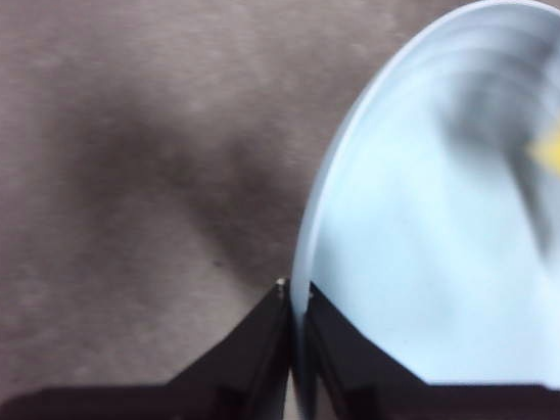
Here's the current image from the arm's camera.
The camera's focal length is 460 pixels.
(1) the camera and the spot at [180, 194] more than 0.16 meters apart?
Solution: yes
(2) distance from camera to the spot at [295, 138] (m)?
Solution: 0.315
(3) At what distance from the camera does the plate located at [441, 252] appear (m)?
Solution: 0.179
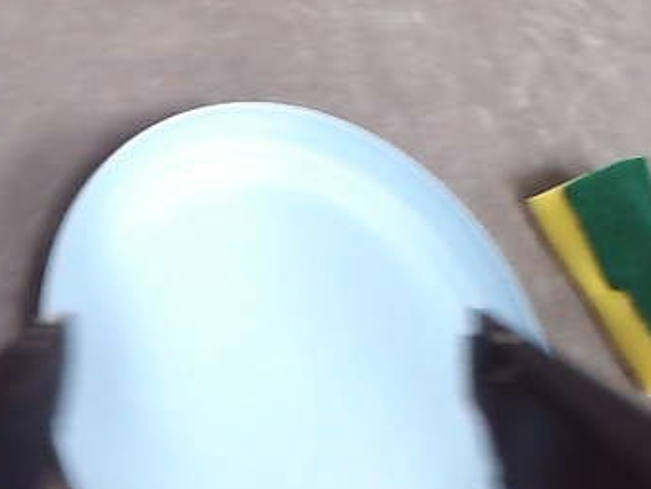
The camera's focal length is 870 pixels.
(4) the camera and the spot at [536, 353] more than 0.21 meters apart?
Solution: no
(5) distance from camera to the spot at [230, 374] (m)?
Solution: 0.312
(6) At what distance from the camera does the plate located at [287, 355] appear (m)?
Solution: 0.328
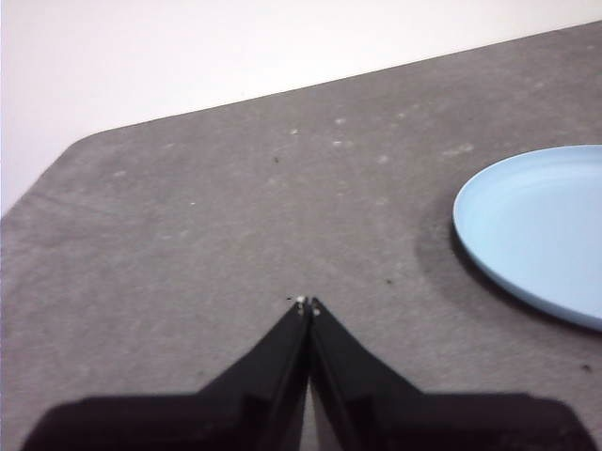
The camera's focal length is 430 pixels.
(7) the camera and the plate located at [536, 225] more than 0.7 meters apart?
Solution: no
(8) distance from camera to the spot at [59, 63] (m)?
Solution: 0.696
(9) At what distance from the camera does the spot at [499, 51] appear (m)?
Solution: 0.716
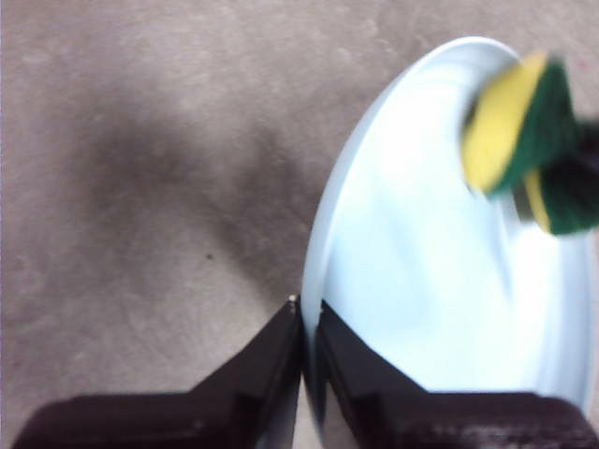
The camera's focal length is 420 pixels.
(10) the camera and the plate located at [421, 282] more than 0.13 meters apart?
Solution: yes
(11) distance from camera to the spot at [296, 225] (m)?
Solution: 0.289
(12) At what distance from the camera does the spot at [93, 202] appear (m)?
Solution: 0.264
